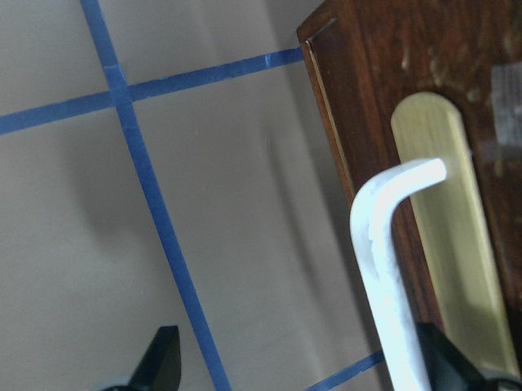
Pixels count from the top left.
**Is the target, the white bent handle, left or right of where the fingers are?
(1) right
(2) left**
1

